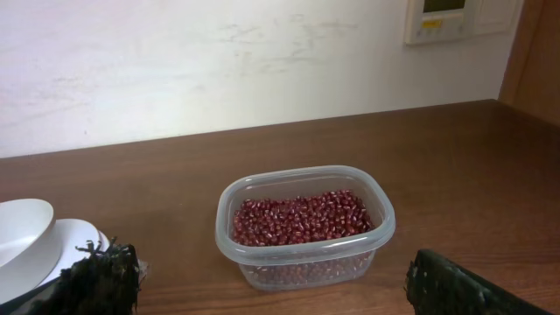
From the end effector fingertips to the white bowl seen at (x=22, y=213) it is 33.8 cm.
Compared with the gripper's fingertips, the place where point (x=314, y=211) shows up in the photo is higher.
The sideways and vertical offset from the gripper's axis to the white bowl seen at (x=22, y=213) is 27.1 cm to the left and 10.6 cm down.
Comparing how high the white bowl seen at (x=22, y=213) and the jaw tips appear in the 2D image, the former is higher.
